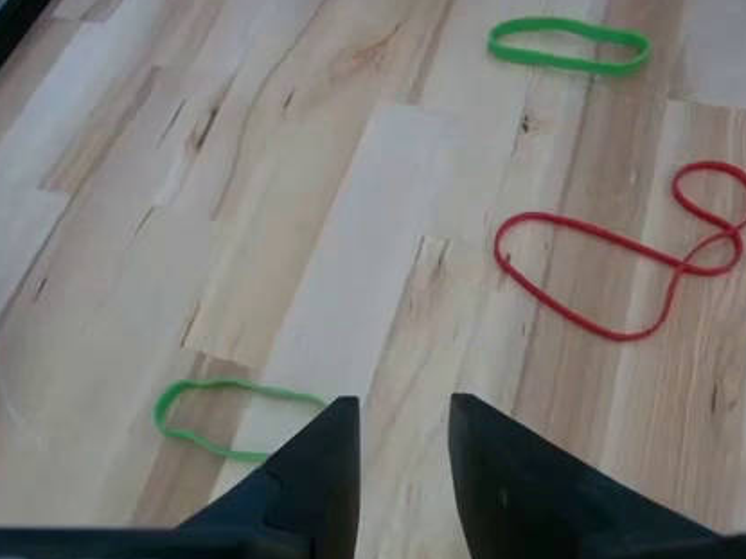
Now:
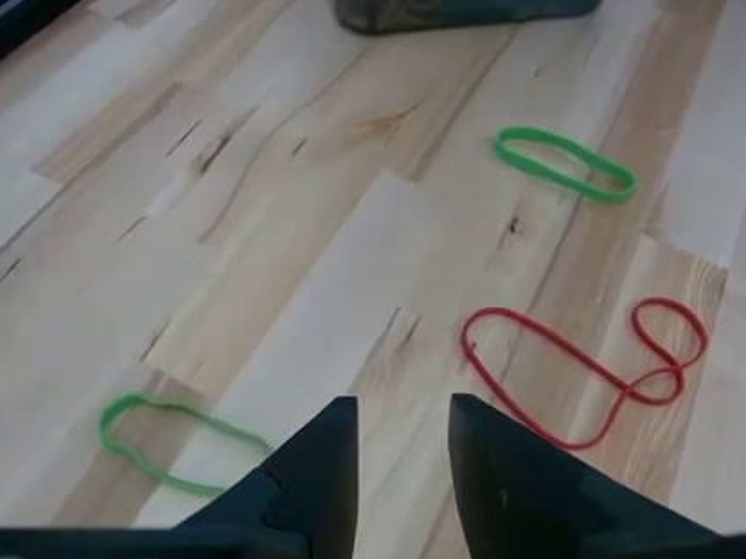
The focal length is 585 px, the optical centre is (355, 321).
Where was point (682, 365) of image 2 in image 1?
[737, 227]
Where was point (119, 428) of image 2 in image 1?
[175, 416]
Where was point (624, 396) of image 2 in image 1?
[679, 273]
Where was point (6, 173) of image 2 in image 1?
[14, 197]
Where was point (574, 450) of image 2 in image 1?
[632, 341]
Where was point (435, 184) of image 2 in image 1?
[435, 101]
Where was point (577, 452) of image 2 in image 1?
[636, 343]
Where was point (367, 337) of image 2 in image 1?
[397, 273]
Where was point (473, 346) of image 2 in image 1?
[508, 257]
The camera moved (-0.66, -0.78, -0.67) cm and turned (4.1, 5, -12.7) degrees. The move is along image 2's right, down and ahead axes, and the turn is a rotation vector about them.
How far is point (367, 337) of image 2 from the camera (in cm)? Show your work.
Match in image 1: (397, 273)
Lens distortion: small
Corrected for the turn = (397, 273) rotated by (-4.1, -5, 12.7) degrees = (351, 319)
Disparity in y = 319 - 337 = -18 px
Pixels from centre = 319 - 321 = -2 px
Depth = (focal length * move down - pixels from centre * move ahead) / disparity = (585 * (-0.78) - (-2) * (-0.67)) / (-18) = (-456.3 - 1.34) / (-18) = -457.64 / (-18) = 25.4 cm
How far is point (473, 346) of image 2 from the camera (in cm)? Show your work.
Match in image 1: (508, 257)
Lens distortion: small
Corrected for the turn = (508, 257) rotated by (-4.1, -5, 12.7) degrees = (460, 328)
Disparity in y = 328 - 346 = -18 px
Pixels from centre = 328 - 321 = 7 px
Depth = (focal length * move down - pixels from centre * move ahead) / disparity = (585 * (-0.78) - 7 * (-0.67)) / (-18) = (-456.3 - (-4.69)) / (-18) = -451.61 / (-18) = 25.1 cm
